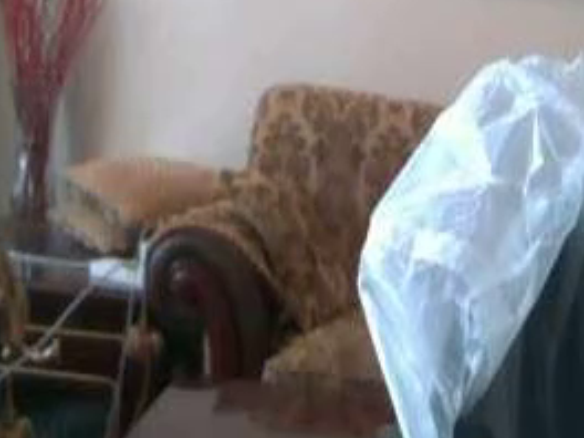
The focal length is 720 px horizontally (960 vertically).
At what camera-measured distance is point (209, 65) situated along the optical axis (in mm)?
2750

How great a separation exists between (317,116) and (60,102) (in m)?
1.058

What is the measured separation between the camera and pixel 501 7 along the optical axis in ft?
8.380

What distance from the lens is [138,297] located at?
1937 mm

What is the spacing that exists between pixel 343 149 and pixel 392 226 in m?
2.182

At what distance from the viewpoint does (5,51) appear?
287.1cm

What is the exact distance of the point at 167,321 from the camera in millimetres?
1897

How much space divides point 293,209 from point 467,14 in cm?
100.1

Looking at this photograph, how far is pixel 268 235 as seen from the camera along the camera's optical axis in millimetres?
1972

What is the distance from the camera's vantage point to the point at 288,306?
1.920m

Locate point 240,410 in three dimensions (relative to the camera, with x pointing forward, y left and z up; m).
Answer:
(1.288, 0.088, -0.250)

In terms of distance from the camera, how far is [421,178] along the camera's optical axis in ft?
0.679

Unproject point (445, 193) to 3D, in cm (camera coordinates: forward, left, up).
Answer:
(20.0, -4.4, 0.6)

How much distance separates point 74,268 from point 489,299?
2067 millimetres

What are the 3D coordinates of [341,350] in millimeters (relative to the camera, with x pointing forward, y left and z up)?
(1810, -126, -245)

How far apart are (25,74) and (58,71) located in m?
0.109

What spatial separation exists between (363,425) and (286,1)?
1.674 meters

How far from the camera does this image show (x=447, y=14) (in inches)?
101.88
